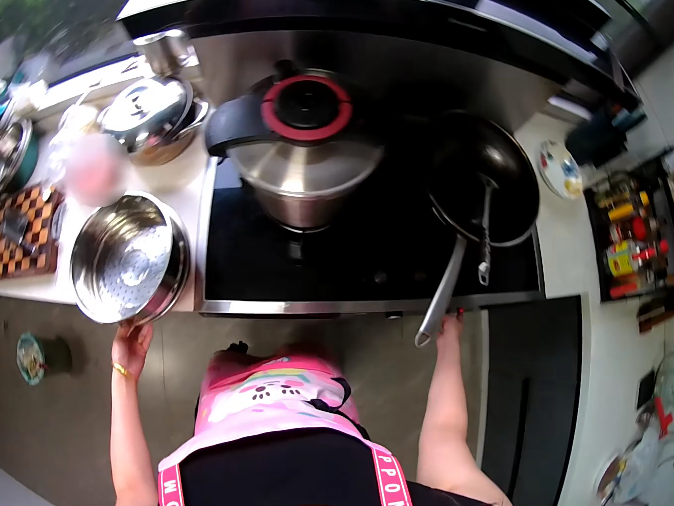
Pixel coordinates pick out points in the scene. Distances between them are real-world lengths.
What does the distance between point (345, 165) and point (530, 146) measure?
0.675 meters

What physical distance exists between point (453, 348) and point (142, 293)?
59.8 centimetres

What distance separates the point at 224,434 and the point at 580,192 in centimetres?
106.6

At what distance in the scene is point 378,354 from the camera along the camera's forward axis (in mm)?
1178

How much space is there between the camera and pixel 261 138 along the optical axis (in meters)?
0.403

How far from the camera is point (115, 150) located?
53.7cm

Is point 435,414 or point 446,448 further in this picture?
point 435,414

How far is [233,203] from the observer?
65.5 centimetres

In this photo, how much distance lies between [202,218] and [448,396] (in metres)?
0.609

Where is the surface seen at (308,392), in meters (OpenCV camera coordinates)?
(-0.045, 0.229, 0.464)

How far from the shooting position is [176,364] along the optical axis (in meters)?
1.153

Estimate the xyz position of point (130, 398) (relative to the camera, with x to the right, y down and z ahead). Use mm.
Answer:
(-341, 242, 379)

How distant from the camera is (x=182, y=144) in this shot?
24.20 inches

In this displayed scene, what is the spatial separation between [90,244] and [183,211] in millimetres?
237

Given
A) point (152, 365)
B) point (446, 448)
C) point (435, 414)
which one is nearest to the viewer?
point (446, 448)

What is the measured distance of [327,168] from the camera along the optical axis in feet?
1.533

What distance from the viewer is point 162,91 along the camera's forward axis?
1.799ft

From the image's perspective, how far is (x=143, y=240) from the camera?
51.6cm

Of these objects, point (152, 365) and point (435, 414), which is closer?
point (435, 414)

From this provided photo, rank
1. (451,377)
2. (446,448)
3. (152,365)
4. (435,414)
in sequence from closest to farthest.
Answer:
(446,448) → (435,414) → (451,377) → (152,365)

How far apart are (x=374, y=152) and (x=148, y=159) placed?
1.725 feet

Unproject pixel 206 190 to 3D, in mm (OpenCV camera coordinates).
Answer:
(-298, -143, 646)
